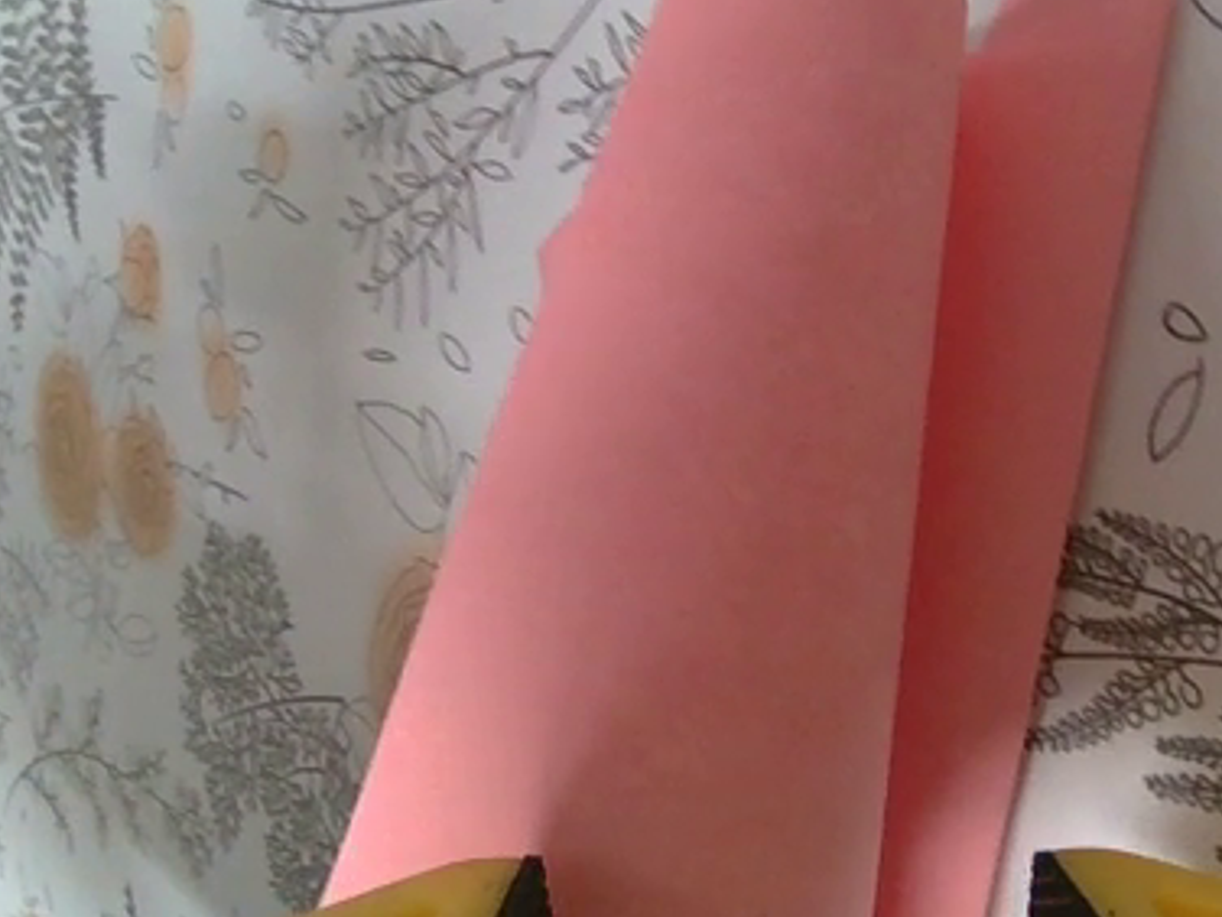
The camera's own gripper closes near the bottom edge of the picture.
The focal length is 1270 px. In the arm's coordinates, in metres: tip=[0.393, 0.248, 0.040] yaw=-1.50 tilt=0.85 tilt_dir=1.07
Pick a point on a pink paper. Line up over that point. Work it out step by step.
Pink paper: at (1061, 89)
Spot straight below the gripper: (853, 885)
Gap right in the image ~ 0.010 m
Gap up in the image ~ 0.062 m
Image right, in the arm's axes = (cos(yaw), sin(yaw)) = (cos(-1.50), sin(-1.50)) = (0.071, -0.997)
Image up, in the arm's axes = (-sin(yaw), cos(yaw)) = (0.997, 0.071)
Move = gap right * image right + gap up * image up = 0.010 * (0.071, -0.997) + 0.062 * (0.997, 0.071) = (0.063, -0.006) m
New position = tip + move = (0.393, 0.248) + (0.063, -0.006) = (0.456, 0.242) m
Distance to move = sqrt(0.063**2 + (-0.006)**2) = 0.063 m
Already lined up (within 0.02 m)? 0.063 >= 0.02, so no
